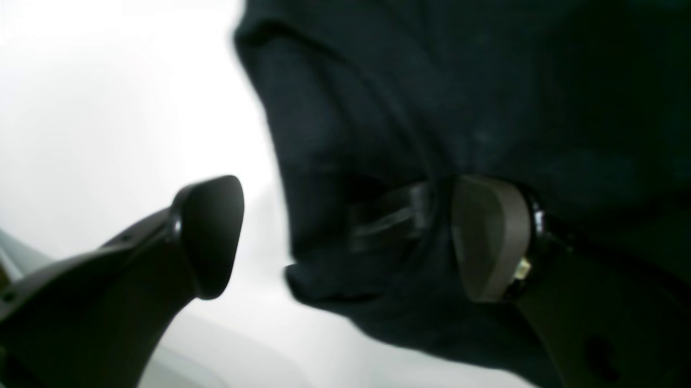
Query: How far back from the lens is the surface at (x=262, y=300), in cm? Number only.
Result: 26.9
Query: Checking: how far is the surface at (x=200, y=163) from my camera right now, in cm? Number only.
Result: 20.2
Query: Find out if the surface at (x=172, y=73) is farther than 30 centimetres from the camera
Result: no
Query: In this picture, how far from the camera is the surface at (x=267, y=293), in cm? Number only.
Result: 25.8
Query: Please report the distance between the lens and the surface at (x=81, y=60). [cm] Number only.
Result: 20.1
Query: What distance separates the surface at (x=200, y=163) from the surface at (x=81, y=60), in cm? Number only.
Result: 11.0
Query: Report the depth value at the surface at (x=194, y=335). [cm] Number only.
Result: 36.2
